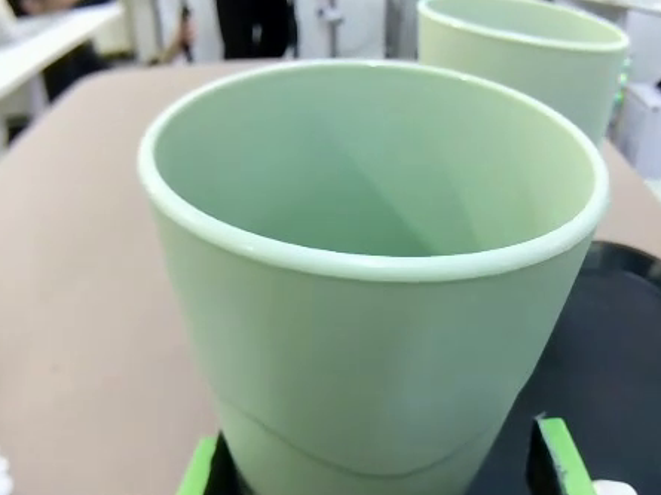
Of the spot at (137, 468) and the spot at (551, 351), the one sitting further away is the spot at (551, 351).
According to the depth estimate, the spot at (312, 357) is 7.8 cm from the camera.
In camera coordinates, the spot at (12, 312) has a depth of 28.9 cm.
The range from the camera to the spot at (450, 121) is 12.5 cm.
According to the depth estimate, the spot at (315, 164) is 13.7 cm from the camera.
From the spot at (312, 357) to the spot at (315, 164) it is 7.0 cm.
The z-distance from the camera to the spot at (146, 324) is 28.4 cm.
